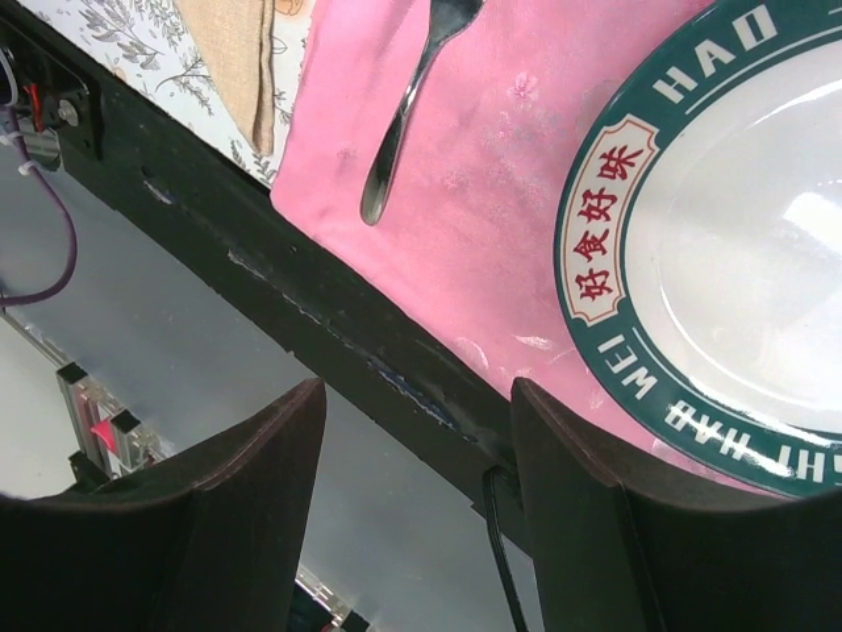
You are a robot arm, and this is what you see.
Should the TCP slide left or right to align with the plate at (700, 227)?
right
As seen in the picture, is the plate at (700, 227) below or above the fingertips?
above
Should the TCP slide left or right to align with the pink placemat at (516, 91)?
right
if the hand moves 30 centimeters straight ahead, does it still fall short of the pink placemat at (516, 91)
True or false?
false
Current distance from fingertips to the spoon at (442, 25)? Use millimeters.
153 millimeters
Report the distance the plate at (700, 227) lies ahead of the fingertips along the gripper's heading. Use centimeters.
7.3 centimeters
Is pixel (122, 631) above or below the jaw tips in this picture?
below
